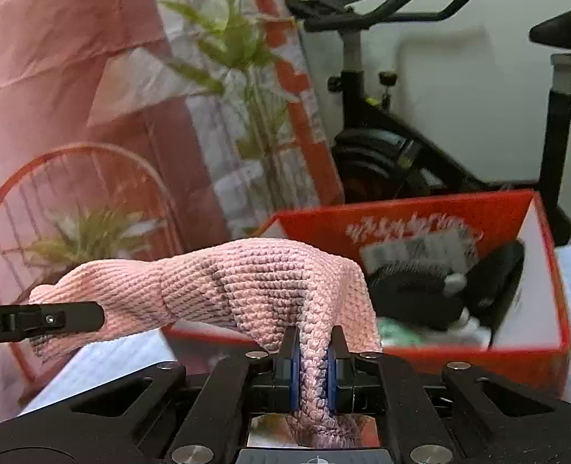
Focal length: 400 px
> Quick one: the point at (411, 103) or the point at (287, 258), which is farther out from the camera?
the point at (411, 103)
> Of the two, the point at (93, 237) and the point at (236, 306), which is closest to the camera?
the point at (236, 306)
> How much is the distance from the point at (411, 103) to the point at (93, 237)?
107.8 cm
> how far the point at (494, 6) from the point at (236, 306)
124.4 cm
